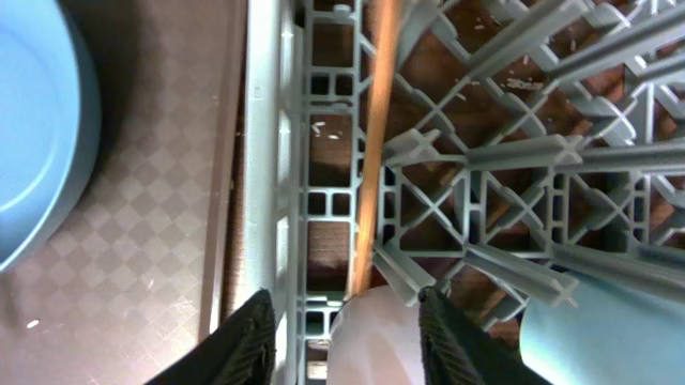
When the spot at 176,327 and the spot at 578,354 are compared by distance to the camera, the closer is the spot at 578,354.
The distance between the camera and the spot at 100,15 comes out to 20 cm.
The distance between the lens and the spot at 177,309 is 20 cm.
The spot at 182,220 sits 20 cm from the camera.
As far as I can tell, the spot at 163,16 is 20 cm from the camera.
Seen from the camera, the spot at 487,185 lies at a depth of 20 cm.
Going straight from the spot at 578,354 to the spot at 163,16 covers 28 cm.
